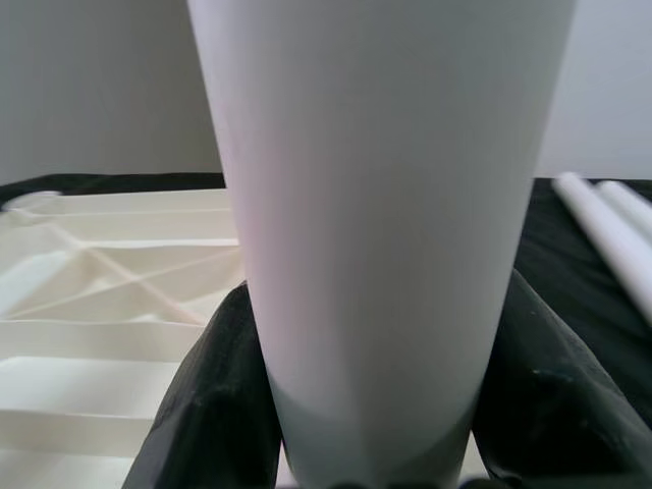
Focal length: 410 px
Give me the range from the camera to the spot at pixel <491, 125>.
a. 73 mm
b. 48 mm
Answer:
b
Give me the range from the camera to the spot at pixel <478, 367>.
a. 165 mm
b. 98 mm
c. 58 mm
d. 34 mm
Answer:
c
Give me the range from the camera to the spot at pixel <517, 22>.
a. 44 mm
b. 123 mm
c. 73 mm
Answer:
a
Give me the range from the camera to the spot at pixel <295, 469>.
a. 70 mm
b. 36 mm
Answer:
a
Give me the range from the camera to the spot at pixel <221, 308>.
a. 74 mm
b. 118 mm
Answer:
a
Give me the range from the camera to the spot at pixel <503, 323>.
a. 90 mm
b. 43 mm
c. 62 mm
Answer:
c
